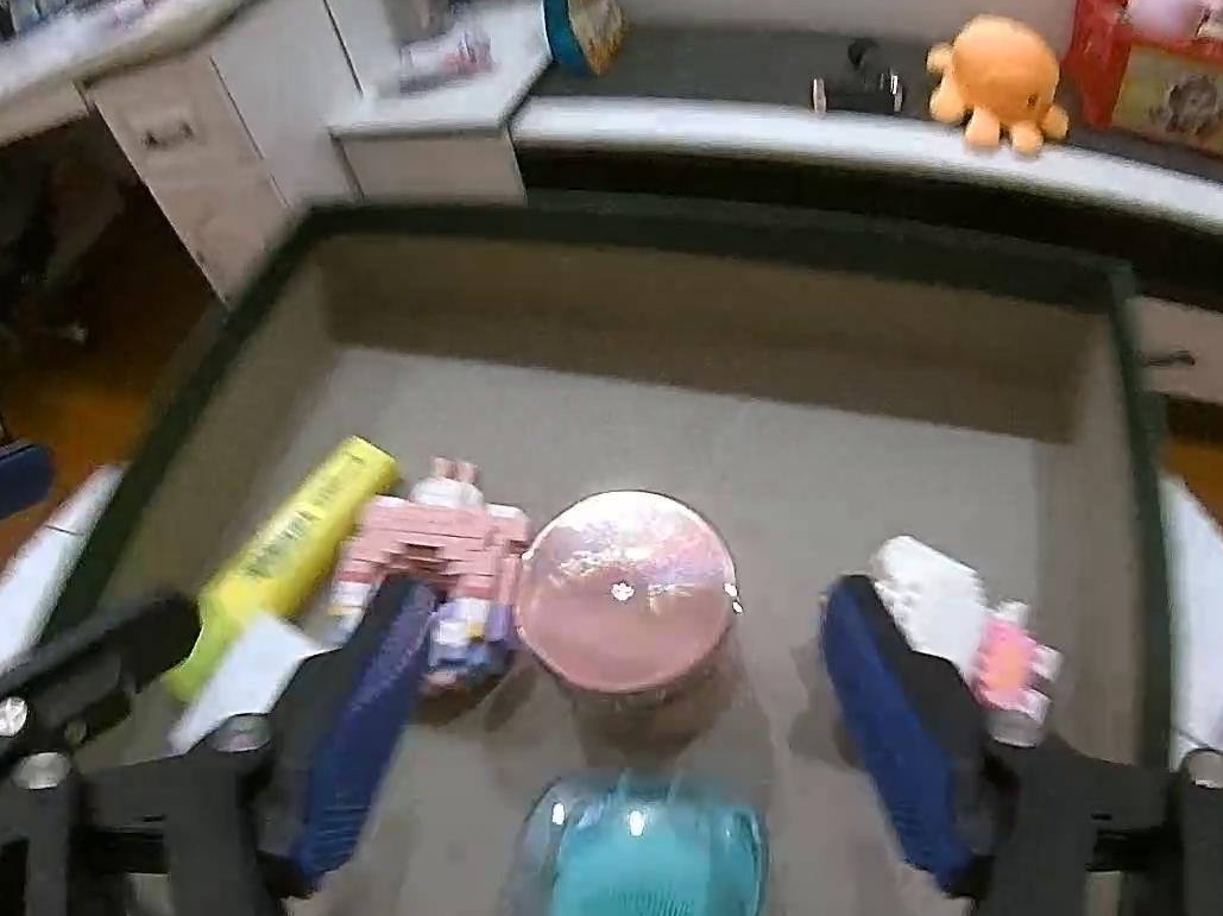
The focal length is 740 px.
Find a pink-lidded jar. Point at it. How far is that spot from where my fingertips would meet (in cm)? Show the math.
Where the fingertips would meet: at (628, 604), depth ≈ 12.9 cm
Pink-lidded jar: at (626, 588), depth ≈ 14.1 cm
Forward = object depth − fingertip depth = 14.1 − 12.9 = 1.2 cm
Right of the fingertips ≈ 0.0 cm
Down from the fingertips ≈ 0.0 cm
Straight-line distance = √(forward² + right² + down²) = √(1.2² + 0.0² + 0.0²) = 1.2 cm
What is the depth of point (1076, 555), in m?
0.167
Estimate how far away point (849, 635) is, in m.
0.105
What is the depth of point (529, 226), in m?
0.228
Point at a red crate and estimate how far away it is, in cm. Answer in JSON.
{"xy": [1215, 101], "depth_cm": 67.7}
